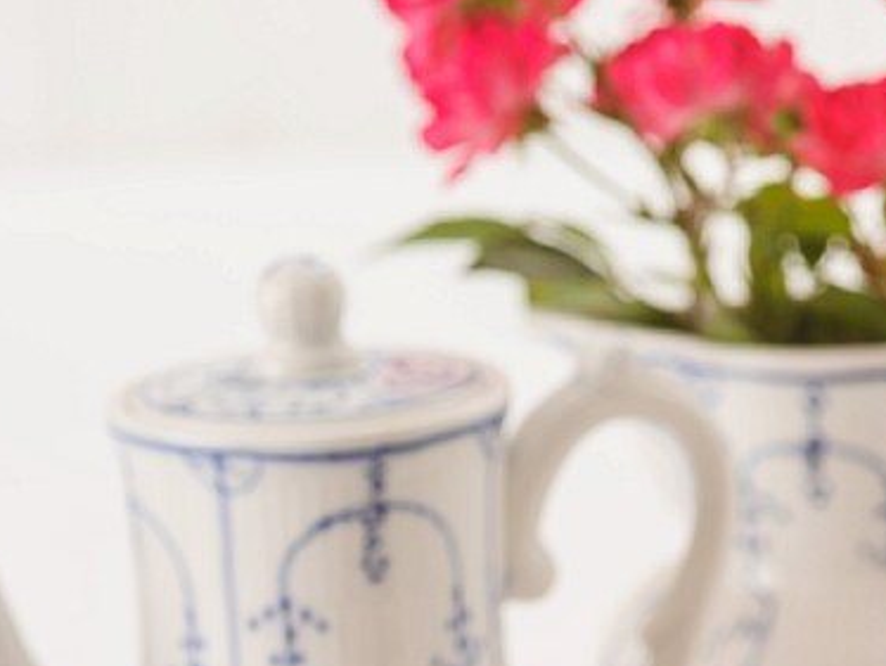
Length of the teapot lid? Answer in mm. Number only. 66
